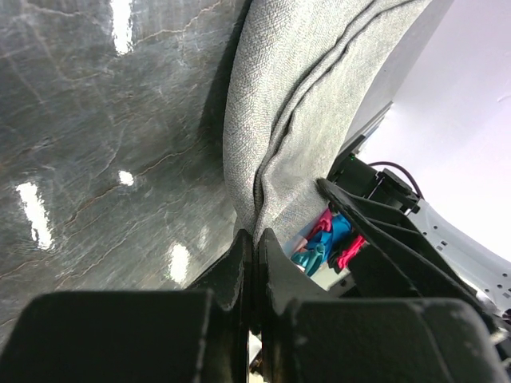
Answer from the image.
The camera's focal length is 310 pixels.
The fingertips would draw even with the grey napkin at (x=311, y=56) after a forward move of 8.8 centimeters.
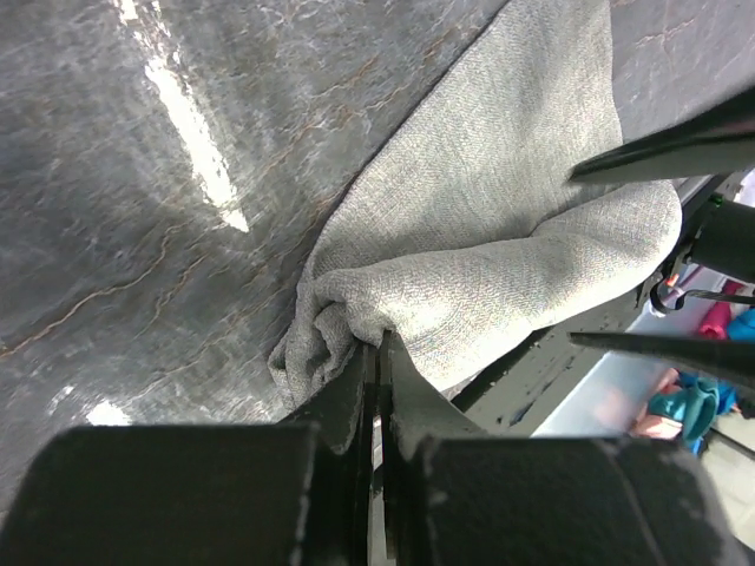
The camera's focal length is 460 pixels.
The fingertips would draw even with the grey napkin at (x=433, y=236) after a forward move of 4.5 centimeters.
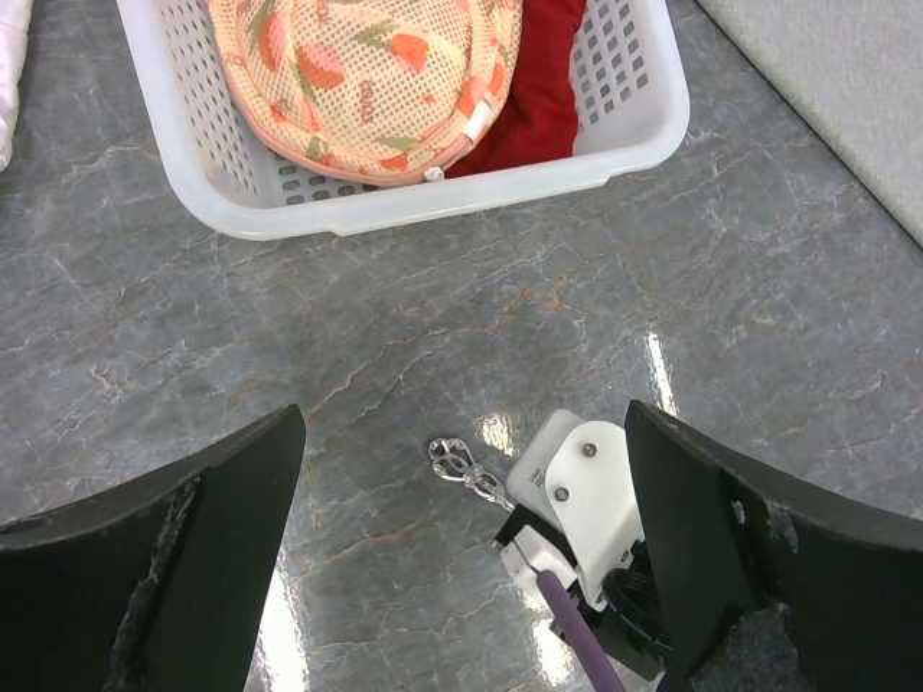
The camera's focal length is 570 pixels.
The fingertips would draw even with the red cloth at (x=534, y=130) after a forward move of 23.6 centimeters.
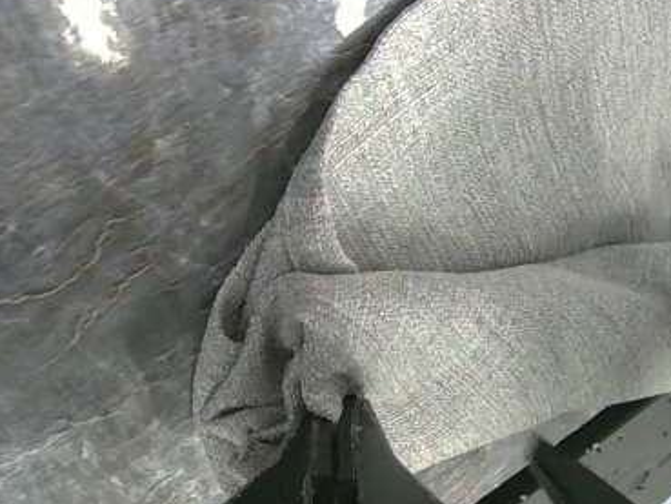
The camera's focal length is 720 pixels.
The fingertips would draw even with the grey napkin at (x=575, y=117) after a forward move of 7.4 centimeters.
